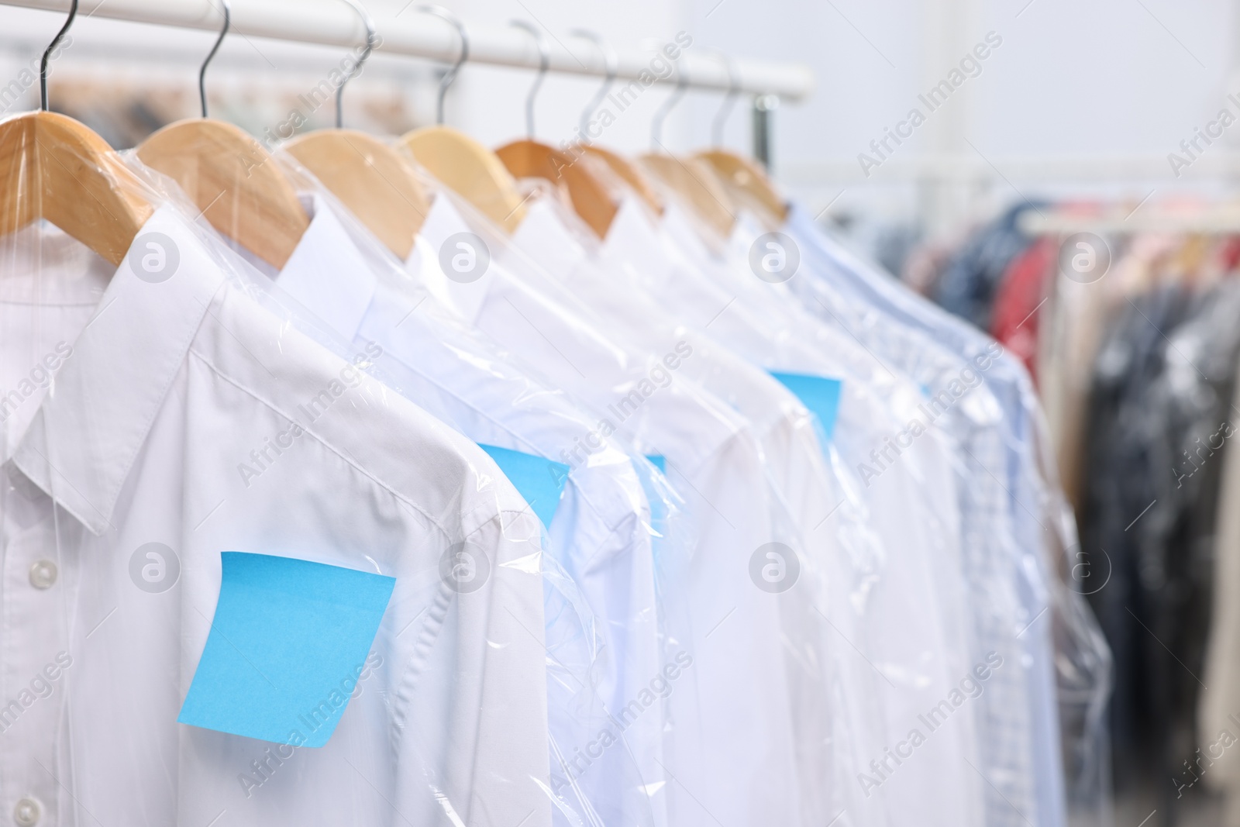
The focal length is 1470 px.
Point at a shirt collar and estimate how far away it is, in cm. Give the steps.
Position in the image: (122, 371)
Opposite edges: (57, 502), (189, 225)
Size in pixels = √((189 − 57)² + (502 − 225)²) = 307 px
Actual size ≈ 12.3 cm
Depth = focal length × actual size / size in pixels = 1470 × 12.3 / 307 = 58.9 cm
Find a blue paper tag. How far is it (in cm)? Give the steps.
Position in the image: (285, 649)
Opposite edges: (218, 731), (350, 570)
Size in pixels = √((350 − 218)² + (731 − 570)²) = 208 px
Actual size ≈ 8.0 cm
Depth = focal length × actual size / size in pixels = 1470 × 8.0 / 208 = 56.5 cm
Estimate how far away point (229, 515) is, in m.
0.586
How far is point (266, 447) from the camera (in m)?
0.586
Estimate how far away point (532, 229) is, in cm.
72.3
